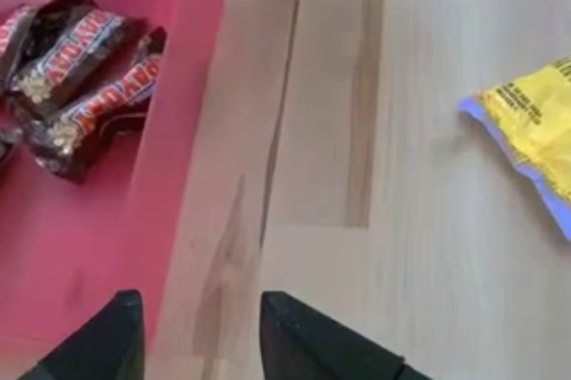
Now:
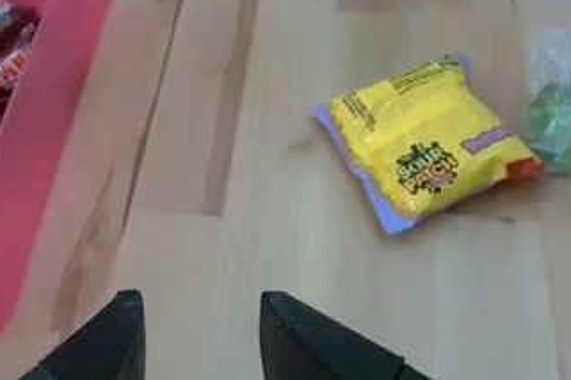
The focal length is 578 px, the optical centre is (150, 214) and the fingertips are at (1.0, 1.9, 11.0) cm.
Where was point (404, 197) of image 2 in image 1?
out of view
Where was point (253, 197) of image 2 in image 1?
[401, 206]
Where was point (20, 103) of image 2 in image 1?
[155, 120]
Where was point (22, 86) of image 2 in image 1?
[155, 101]
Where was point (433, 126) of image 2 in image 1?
out of view
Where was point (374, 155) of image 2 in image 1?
[543, 151]
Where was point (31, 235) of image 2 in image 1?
[166, 254]
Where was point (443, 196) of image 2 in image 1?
out of view
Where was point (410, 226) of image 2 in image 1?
out of view
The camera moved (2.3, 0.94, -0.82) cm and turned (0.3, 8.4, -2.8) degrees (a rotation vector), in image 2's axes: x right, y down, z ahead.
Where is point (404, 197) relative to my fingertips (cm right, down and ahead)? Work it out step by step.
Same point in image 1: out of view, so can't triangulate
Depth ≈ 23.9 cm
Right of the camera = (x - centre x) × depth / focal length = (404 - 150) × 23.9 / 578 = 10.5 cm
Down from the camera = (y - centre y) × depth / focal length = (197 - 214) × 23.9 / 578 = -0.7 cm
From the fingertips = (right, down, depth) - fingertips = (10.5, -0.7, 23.9) - (1.0, 1.9, 11.0) = (9.5, -2.6, 12.9) cm
Between the fingers? no
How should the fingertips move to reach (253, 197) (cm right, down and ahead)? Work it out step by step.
Same point in image 1: (401, 206)
Lens distortion: small
Without the rotation = (401, 206) rotated by (-0.3, -8.4, 2.8) degrees = (306, 219)
Disparity in x = 306 - 253 = 53 px
Pixels from centre = 306 - 150 = 156 px
Depth = (focal length × move right - pixels from centre × move ahead) / disparity = (578 × 2.3 - 156 × (-0.82)) / 53 = (1329.4 - (-127.92)) / 53 = 1457.32 / 53 = 27.5 cm
Right of the camera = (x - centre x) × depth / focal length = (253 - 150) × 27.5 / 578 = 4.9 cm
Down from the camera = (y - centre y) × depth / focal length = (197 - 214) × 27.5 / 578 = -0.8 cm
From the fingertips = (right, down, depth) - fingertips = (4.9, -0.8, 27.5) - (1.0, 1.9, 11.0) = (3.9, -2.7, 16.5) cm
Between the fingers? no
